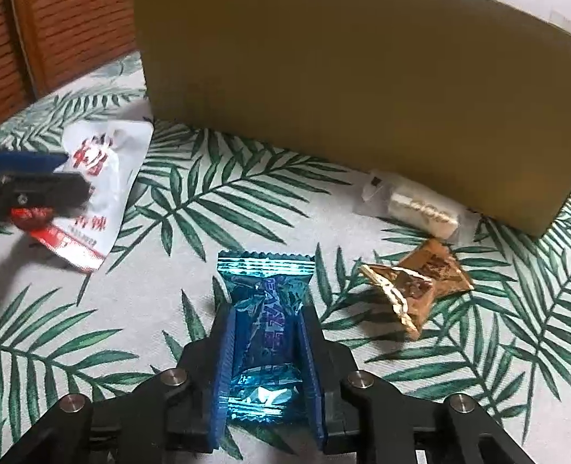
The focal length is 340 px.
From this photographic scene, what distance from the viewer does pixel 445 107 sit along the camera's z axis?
15.2cm

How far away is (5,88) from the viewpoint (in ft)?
1.670

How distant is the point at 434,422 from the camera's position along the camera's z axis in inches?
2.57

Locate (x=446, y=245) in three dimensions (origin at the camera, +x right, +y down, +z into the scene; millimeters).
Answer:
(88, 7, 167)

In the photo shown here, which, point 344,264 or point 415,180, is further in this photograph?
point 415,180

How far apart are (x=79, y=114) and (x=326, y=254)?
0.893 feet

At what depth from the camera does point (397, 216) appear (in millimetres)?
175

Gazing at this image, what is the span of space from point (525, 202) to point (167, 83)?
256mm

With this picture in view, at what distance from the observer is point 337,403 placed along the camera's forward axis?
7.1cm

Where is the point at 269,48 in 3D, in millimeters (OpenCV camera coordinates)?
(-8, -104, 171)

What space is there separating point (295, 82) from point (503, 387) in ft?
0.626

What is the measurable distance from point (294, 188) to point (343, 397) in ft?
0.451

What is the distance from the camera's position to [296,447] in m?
0.099

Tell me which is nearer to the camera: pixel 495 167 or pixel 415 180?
pixel 495 167

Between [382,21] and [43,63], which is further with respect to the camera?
[43,63]

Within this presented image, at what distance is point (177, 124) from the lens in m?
0.246

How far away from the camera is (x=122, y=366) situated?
114 mm

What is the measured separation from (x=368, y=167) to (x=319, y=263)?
80 mm

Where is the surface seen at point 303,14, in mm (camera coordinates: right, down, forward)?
(11, -113, 148)

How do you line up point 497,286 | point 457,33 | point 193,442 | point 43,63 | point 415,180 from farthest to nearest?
1. point 43,63
2. point 415,180
3. point 497,286
4. point 457,33
5. point 193,442

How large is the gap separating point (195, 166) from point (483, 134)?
0.567 ft

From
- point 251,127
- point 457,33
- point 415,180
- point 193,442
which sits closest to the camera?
point 193,442

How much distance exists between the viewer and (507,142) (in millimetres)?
146
